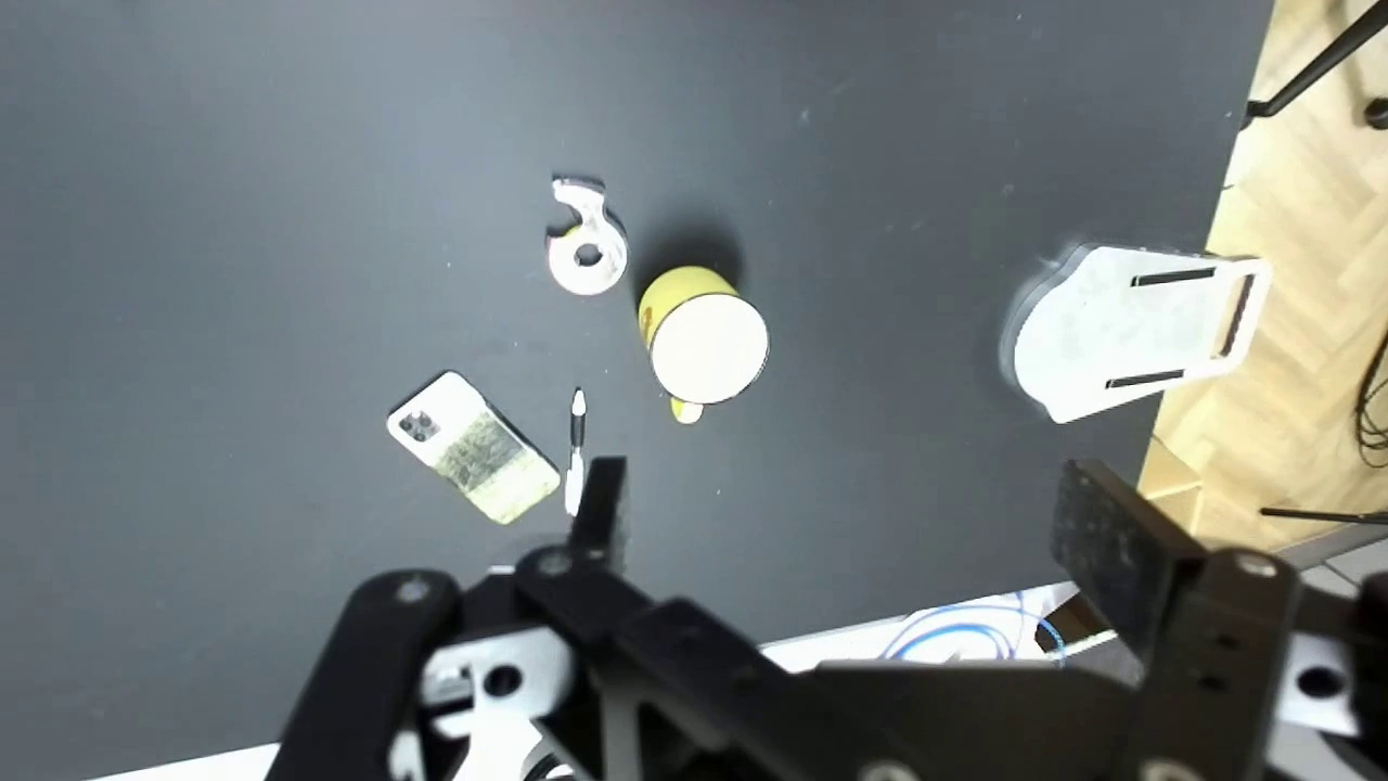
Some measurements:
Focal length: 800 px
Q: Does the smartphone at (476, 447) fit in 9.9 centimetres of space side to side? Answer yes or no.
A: yes
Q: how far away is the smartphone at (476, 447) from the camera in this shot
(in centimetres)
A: 69.1 centimetres
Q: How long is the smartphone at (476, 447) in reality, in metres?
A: 0.149 metres
